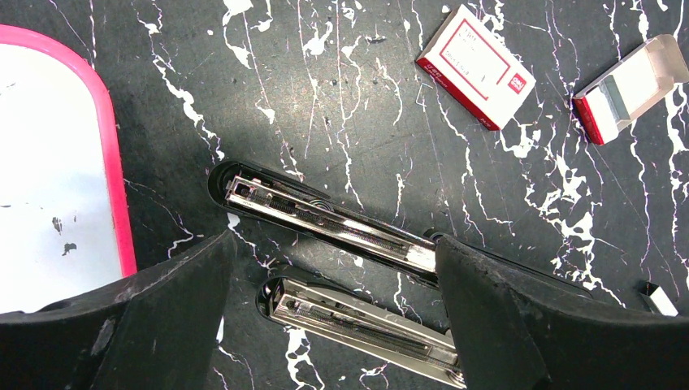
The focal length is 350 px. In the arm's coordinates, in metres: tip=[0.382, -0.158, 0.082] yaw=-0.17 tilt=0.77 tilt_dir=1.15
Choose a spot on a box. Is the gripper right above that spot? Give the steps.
Box: pixel (472, 65)
Spot straight below the gripper: (314, 219)
Gap right in the picture ≈ 0.096 m
Gap up in the picture ≈ 0.089 m
Picture right, in the arm's axes = (cos(yaw), sin(yaw)) = (cos(-0.17), sin(-0.17)) = (0.986, -0.169)
Picture up, in the arm's axes = (-sin(yaw), cos(yaw)) = (0.169, 0.986)
Move = gap right × picture right + gap up × picture up = 0.096 × (0.986, -0.169) + 0.089 × (0.169, 0.986) = (0.110, 0.072) m
Target = tip + move = (0.382, -0.158) + (0.110, 0.072) = (0.492, -0.086) m
Length of the move = √(0.110² + 0.072²) = 0.131 m
Lined up (within 0.02 m)? 0.131 ≥ 0.02, so no
